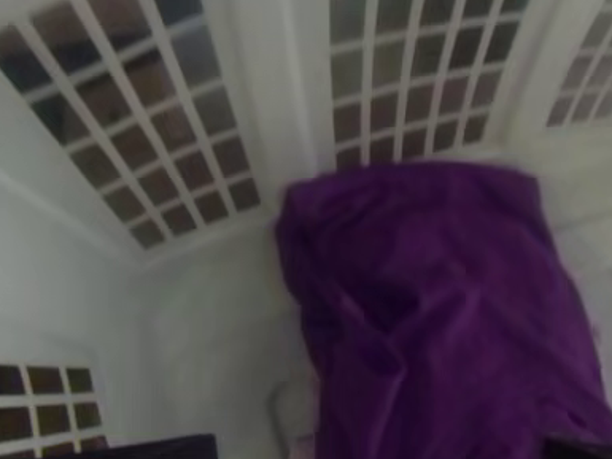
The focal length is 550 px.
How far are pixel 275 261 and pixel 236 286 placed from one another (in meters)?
0.03

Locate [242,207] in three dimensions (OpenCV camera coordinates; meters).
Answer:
(-0.036, -0.013, 0.309)

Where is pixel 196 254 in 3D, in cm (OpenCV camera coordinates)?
(-6.6, 1.4, 32.4)

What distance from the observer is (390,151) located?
0.30 metres

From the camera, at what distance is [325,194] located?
29.4 cm

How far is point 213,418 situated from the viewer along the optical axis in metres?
0.30

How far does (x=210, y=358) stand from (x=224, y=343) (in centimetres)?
1.2

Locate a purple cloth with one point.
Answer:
[447,350]

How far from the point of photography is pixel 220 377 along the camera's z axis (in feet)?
1.01

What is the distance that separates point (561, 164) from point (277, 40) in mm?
217

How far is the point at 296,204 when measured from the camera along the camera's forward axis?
0.29 m

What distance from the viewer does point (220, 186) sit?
28.6 cm

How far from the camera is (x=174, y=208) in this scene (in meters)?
0.29

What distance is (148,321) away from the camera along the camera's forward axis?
1.030ft

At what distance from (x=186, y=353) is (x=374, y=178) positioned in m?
0.15
